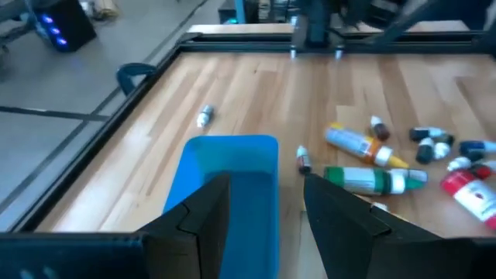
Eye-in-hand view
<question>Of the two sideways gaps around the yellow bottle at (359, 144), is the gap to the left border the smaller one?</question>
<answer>no</answer>
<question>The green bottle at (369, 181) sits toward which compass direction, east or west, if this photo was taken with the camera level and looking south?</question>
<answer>west</answer>
